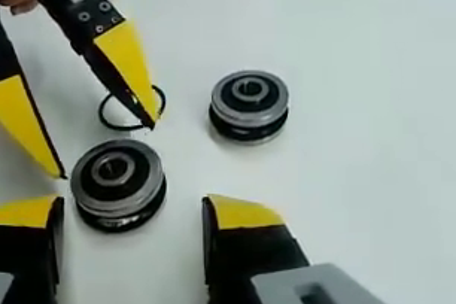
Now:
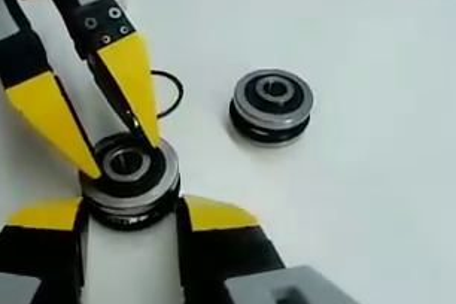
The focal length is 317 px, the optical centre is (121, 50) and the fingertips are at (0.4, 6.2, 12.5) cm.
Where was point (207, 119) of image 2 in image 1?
[188, 124]
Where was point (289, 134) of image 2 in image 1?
[269, 130]
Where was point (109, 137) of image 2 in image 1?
[98, 146]
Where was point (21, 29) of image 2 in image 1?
out of view
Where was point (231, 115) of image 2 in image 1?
[211, 117]
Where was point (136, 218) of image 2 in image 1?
[126, 219]
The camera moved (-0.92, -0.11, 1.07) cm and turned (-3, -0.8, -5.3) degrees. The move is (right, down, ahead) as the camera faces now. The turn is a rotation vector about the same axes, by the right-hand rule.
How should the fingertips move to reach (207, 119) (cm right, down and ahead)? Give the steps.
Same point in image 1: (188, 124)
Lens distortion: too large to triangulate
Depth by eye ≈ 16.2 cm
Right of the camera ≈ 4.6 cm
Down from the camera ≈ 3.7 cm
From the fingertips = (right, down, depth) − fingertips = (4.6, 3.7, 16.2) − (0.4, 6.2, 12.5) = (4.2, -2.5, 3.7) cm
Between the fingers? no
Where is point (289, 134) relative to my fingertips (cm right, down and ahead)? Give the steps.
Same point in image 1: (269, 130)
Lens distortion: too large to triangulate
Depth by eye ≈ 13.3 cm
Right of the camera ≈ 8.1 cm
Down from the camera ≈ 4.1 cm
From the fingertips = (right, down, depth) − fingertips = (8.1, 4.1, 13.3) − (0.4, 6.2, 12.5) = (7.7, -2.1, 0.8) cm
Between the fingers? no
